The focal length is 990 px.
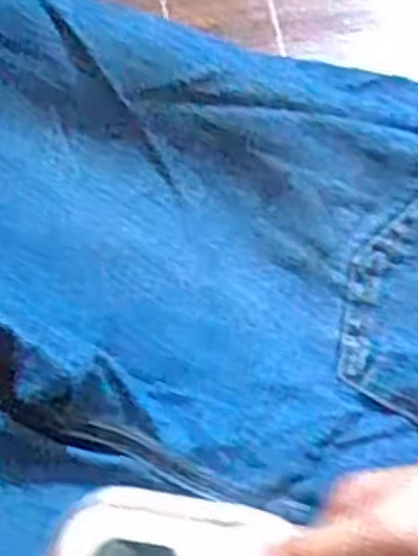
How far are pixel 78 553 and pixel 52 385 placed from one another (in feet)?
0.271

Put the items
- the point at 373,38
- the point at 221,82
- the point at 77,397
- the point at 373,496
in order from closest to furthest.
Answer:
the point at 373,496, the point at 77,397, the point at 221,82, the point at 373,38

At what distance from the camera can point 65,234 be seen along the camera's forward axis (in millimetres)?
510

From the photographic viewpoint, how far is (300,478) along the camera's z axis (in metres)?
0.458

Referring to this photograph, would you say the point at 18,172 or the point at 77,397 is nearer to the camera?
the point at 77,397

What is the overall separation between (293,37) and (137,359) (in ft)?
0.695

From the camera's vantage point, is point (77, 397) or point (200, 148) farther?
point (200, 148)

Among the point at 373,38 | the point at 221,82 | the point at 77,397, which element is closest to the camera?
the point at 77,397

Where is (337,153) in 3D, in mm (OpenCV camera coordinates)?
(65, -63, 496)

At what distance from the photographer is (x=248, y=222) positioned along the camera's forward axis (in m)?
0.504

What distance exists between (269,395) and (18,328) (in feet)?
0.403

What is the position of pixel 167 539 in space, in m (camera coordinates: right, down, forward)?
(-0.017, 0.107, 0.408)

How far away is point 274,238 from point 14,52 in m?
0.168

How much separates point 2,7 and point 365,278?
0.770 ft

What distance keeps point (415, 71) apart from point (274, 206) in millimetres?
123

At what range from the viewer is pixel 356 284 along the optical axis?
0.489 meters

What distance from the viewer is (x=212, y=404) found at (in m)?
0.473

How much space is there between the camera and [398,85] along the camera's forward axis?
0.518 m

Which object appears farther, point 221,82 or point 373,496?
point 221,82

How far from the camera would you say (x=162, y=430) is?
1.517 ft

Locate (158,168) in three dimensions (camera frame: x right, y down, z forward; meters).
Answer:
(-0.026, -0.057, 0.512)

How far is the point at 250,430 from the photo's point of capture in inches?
18.43

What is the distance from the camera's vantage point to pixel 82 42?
513 millimetres
